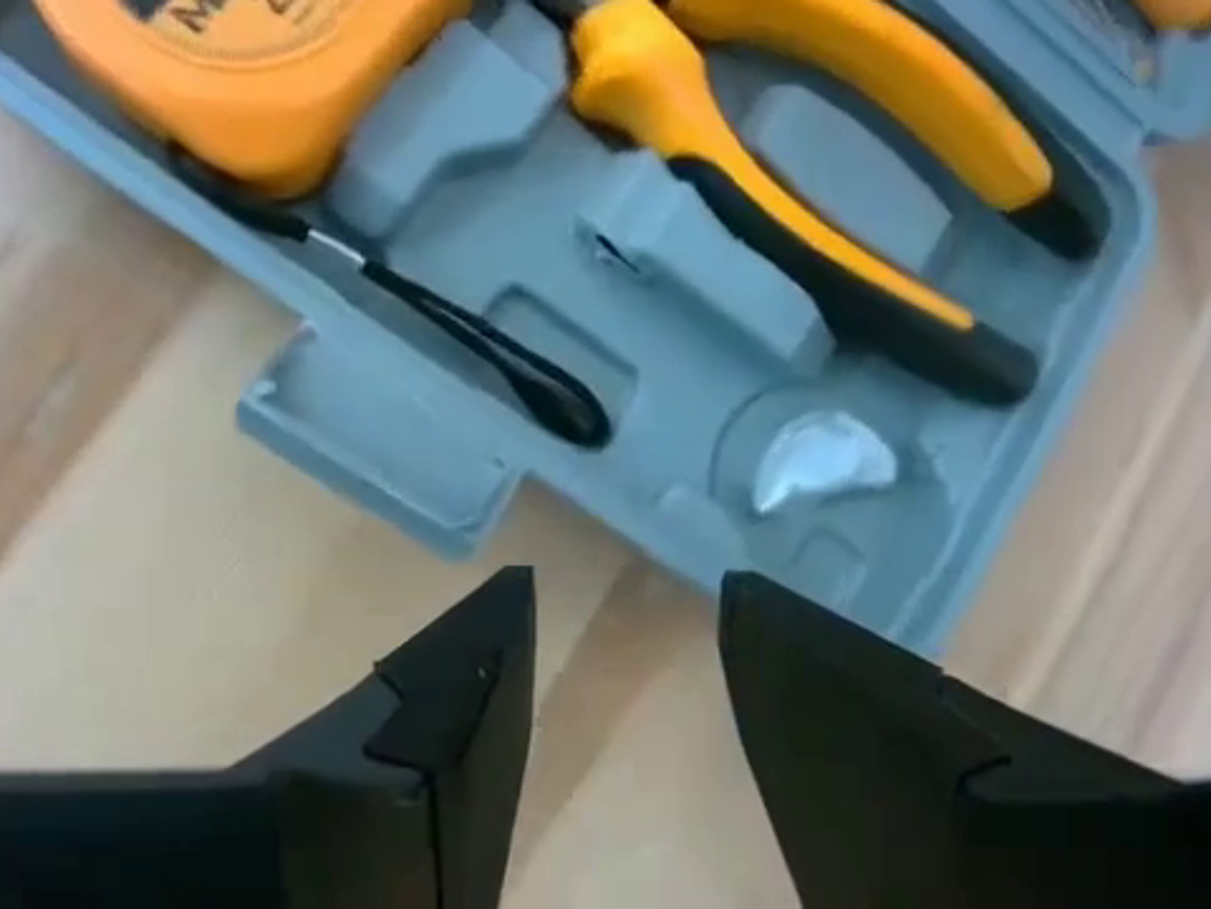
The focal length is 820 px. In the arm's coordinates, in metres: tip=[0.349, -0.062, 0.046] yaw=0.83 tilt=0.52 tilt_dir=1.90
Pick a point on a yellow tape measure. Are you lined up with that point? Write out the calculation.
Yellow tape measure: at (238, 79)
Where the gripper would land: (554, 586)
Offset right in the picture ~ -0.056 m
Offset up in the picture ~ 0.076 m
Picture right, in the arm's axes = (cos(yaw), sin(yaw)) = (cos(0.83), sin(0.83)) = (0.675, 0.738)
Picture up, in the arm's axes = (-sin(yaw), cos(yaw)) = (-0.738, 0.675)
Move = offset right * picture right + offset up * picture up = -0.056 * (0.675, 0.738) + 0.076 * (-0.738, 0.675) = (-0.094, 0.010) m
Goal = tip + move = (0.349, -0.062) + (-0.094, 0.010) = (0.255, -0.052) m
Distance to move = sqrt((-0.094)**2 + 0.010**2) = 0.095 m
Lined up (within 0.02 m)? 0.095 >= 0.02, so no
